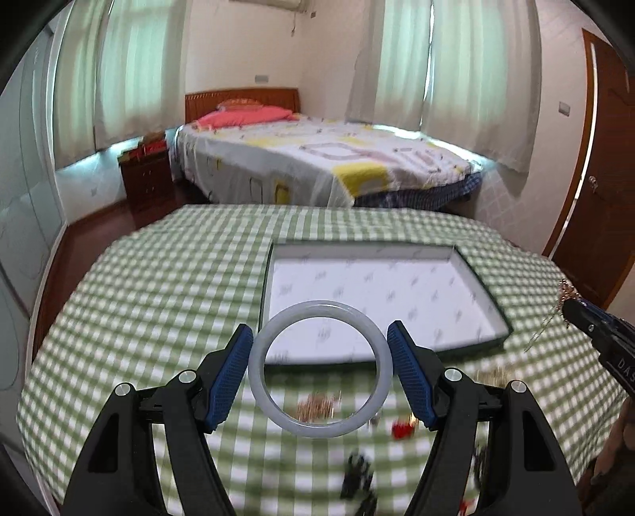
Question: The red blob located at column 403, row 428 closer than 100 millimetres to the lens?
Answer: Nope

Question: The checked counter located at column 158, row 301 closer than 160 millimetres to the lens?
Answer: Nope

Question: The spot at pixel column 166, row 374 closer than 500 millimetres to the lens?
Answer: Yep

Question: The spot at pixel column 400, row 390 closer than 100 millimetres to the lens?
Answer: Nope

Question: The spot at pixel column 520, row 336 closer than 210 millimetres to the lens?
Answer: Nope

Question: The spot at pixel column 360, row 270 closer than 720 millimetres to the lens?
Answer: Yep

